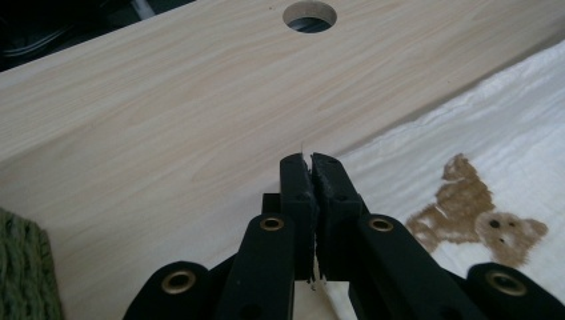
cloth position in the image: (x=467, y=154)
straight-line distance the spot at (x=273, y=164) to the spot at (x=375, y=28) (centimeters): 16.0
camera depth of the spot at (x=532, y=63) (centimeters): 22.6
